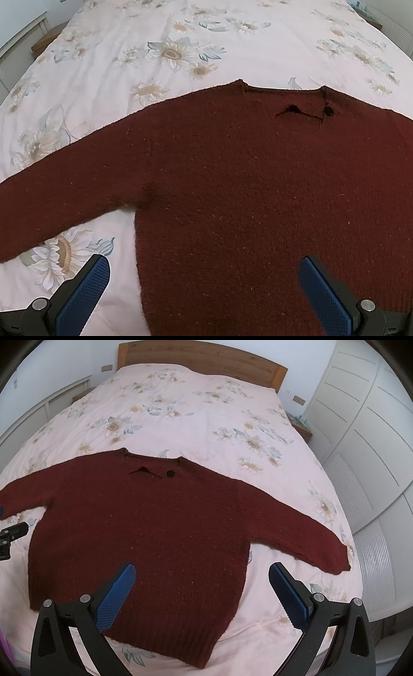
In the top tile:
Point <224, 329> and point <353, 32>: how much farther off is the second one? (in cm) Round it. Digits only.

41

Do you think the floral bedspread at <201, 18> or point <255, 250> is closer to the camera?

point <255, 250>

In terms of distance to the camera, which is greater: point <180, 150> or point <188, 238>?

point <180, 150>

